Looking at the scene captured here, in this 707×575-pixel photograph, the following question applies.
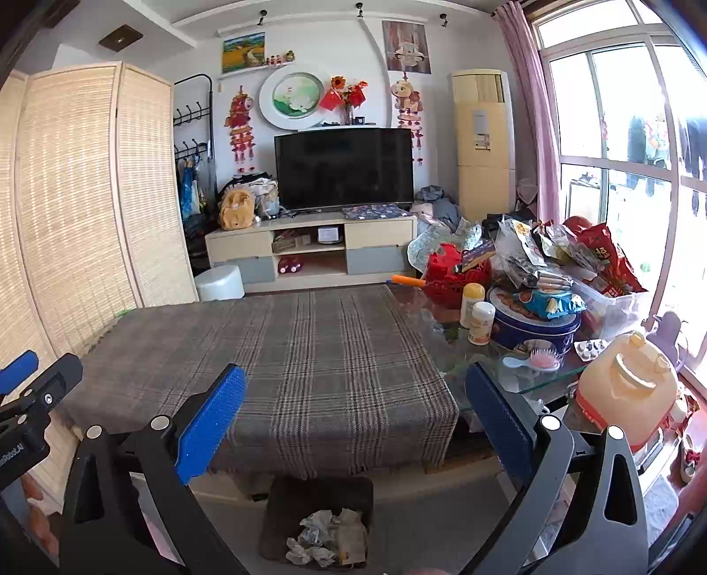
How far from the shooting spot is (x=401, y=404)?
1.336ft

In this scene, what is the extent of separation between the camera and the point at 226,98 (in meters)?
1.727

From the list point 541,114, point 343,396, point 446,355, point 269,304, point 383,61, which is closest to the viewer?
point 343,396

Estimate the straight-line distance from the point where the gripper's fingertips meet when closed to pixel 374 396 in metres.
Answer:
0.332

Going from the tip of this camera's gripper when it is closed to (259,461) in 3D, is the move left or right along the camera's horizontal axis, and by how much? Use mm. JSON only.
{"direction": "left", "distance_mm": 164}

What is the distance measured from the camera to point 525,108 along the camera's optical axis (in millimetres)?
1451

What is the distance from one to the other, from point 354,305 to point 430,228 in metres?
1.344

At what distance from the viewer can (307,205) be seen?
6.734ft

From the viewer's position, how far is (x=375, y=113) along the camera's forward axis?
1.912 m

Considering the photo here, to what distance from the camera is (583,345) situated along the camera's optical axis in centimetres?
45.1

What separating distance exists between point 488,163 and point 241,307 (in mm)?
1879

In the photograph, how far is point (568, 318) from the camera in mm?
459

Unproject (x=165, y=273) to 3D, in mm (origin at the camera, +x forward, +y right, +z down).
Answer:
(1120, -929, -88)

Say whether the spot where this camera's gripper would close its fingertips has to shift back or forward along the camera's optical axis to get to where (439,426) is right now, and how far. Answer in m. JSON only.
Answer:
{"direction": "forward", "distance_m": 0.254}

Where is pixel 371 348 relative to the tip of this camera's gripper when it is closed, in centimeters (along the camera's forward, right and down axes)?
(43.0, 3.8, 8.2)

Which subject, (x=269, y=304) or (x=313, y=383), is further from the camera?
(x=269, y=304)

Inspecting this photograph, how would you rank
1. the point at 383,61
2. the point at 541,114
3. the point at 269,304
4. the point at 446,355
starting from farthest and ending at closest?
the point at 383,61
the point at 541,114
the point at 269,304
the point at 446,355

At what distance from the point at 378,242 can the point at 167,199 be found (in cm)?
132.8

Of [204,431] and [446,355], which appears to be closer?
[204,431]

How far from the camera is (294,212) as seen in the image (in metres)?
2.047

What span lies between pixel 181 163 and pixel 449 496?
109.27 inches

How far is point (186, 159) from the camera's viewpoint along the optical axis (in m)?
1.847

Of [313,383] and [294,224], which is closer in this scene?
[313,383]

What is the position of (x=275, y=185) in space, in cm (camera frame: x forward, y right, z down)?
(193.3, -59.5, -81.0)

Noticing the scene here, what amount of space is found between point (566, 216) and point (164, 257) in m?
2.858

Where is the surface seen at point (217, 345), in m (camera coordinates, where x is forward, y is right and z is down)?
(0.581, -0.321, 0.129)

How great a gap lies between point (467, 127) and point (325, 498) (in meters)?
2.225
